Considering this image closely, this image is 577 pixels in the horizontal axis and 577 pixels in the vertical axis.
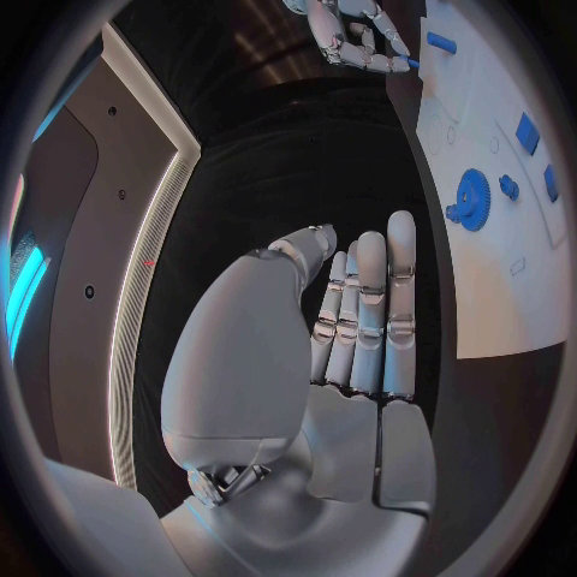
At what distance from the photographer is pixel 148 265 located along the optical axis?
116.6cm
